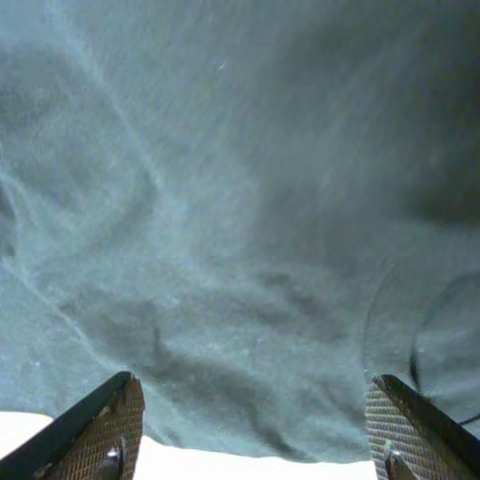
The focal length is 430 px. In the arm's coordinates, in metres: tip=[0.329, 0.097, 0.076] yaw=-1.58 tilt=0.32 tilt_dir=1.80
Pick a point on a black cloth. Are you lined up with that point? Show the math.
Black cloth: at (264, 200)
Where the gripper would land: (322, 228)
Gap right in the image ≈ -0.023 m
Gap up in the image ≈ 0.009 m
Image right, in the arm's axes = (cos(yaw), sin(yaw)) = (cos(-1.58), sin(-1.58)) = (-0.009, -1.000)
Image up, in the arm's axes = (-sin(yaw), cos(yaw)) = (1.000, -0.009)
Move = gap right * image right + gap up * image up = -0.023 * (-0.009, -1.000) + 0.009 * (1.000, -0.009) = (0.009, 0.023) m
New position = tip + move = (0.329, 0.097) + (0.009, 0.023) = (0.338, 0.120) m
Length of the move = sqrt(0.009^2 + 0.023^2) = 0.025 m
Lined up (within 0.02 m)? 0.025 >= 0.02, so no
